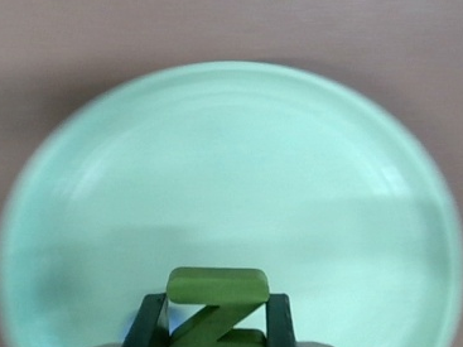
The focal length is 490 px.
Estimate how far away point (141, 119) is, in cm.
21.1
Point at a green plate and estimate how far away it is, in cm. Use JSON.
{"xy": [212, 164], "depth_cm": 22.0}
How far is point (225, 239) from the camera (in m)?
0.229
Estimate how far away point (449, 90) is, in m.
0.220
